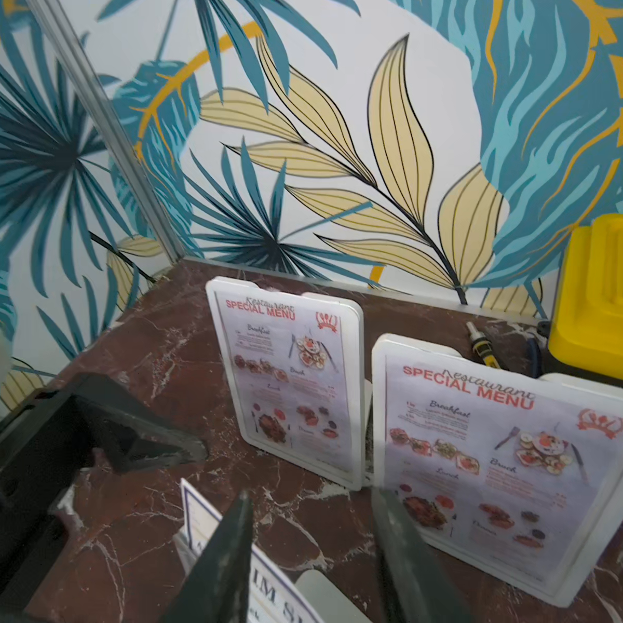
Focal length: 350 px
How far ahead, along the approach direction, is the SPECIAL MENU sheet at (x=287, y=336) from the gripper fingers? 22.8 cm
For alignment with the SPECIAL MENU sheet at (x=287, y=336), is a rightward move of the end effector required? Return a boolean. false
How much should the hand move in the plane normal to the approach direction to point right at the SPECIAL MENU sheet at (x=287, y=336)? 2.6 cm left; 8.7 cm down
